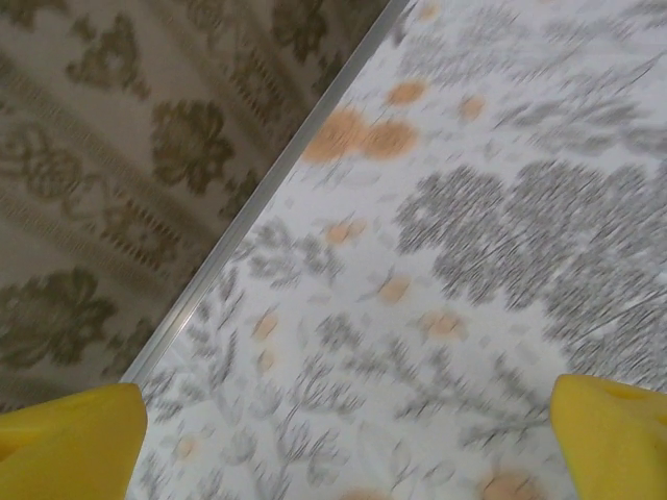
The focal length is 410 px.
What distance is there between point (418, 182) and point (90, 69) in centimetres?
19.0

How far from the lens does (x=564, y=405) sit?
0.088m

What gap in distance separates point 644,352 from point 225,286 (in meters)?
0.196

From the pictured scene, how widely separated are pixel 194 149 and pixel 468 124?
18.4 cm

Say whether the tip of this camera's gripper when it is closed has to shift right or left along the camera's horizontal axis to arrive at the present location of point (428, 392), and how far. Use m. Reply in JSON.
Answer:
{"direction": "right", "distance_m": 0.036}

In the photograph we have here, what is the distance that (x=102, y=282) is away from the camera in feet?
0.859

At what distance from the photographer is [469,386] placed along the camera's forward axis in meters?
0.161

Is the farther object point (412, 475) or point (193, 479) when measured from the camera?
point (193, 479)

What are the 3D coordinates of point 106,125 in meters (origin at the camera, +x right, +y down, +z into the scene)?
(-0.135, -0.073, 0.235)

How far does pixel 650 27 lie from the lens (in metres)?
0.213

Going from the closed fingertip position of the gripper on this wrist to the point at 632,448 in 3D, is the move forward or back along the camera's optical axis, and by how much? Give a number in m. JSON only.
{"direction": "back", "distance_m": 0.025}

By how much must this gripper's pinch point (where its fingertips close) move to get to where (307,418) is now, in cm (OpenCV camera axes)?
(-1.5, 4.0, 8.5)

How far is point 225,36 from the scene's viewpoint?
0.277m

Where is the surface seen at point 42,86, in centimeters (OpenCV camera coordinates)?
(-15.1, -8.4, 20.5)

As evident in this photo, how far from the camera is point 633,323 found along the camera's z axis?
0.151 m

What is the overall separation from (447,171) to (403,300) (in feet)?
0.248

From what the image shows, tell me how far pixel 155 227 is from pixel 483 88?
0.229 m

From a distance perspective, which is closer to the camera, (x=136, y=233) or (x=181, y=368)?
(x=181, y=368)

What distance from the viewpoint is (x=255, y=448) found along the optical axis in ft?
0.592

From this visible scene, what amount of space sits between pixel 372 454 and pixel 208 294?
0.419 feet

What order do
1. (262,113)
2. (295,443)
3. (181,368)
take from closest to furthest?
(295,443) → (181,368) → (262,113)

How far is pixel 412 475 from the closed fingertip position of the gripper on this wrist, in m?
0.083

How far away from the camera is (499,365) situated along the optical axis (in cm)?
16.1

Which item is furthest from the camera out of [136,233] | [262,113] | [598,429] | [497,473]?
[262,113]

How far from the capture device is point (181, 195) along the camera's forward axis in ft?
0.946

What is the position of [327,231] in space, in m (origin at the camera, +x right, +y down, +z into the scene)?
(-0.005, -0.010, 0.225)
